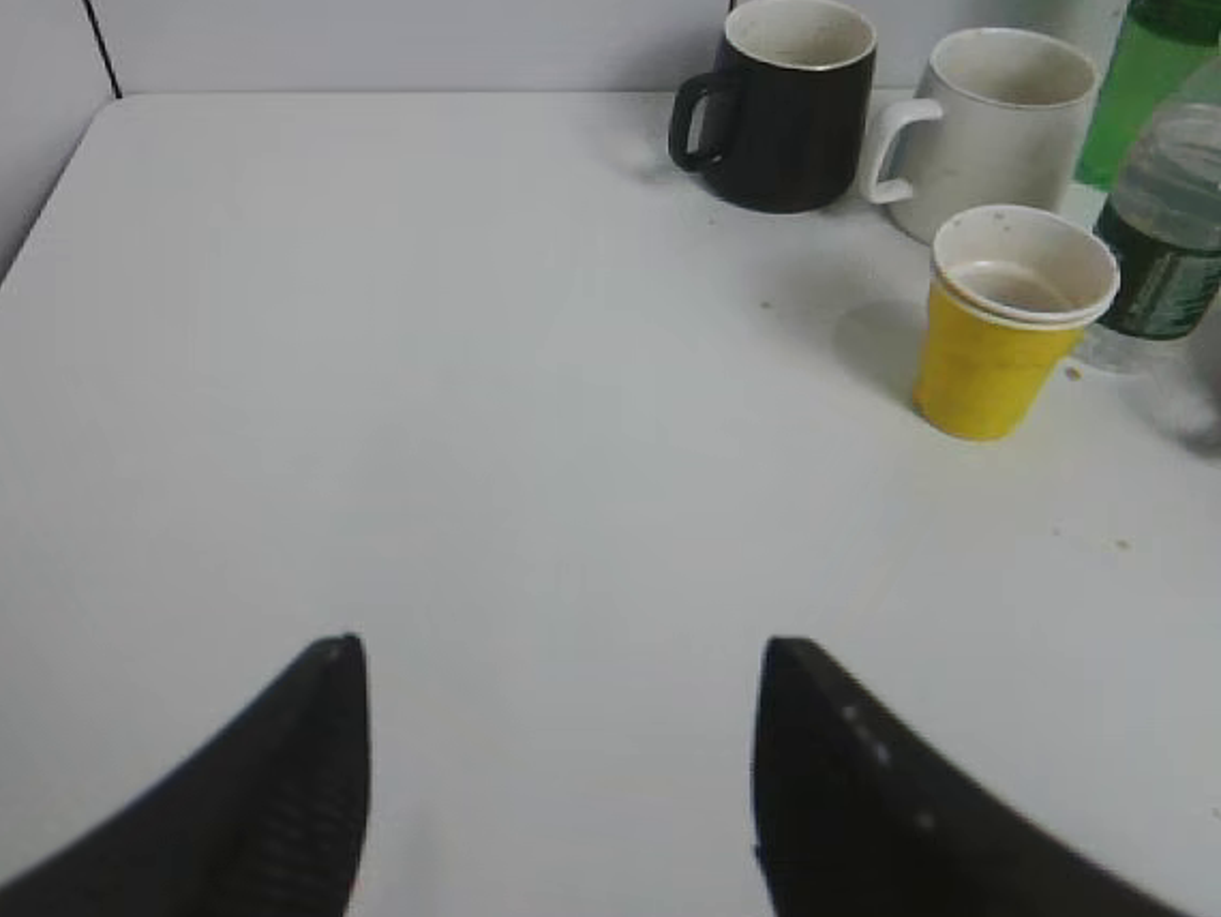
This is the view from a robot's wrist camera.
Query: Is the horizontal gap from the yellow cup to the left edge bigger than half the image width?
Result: yes
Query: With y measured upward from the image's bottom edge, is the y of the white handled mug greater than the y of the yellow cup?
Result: yes
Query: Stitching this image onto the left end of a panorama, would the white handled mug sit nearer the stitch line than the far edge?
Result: yes
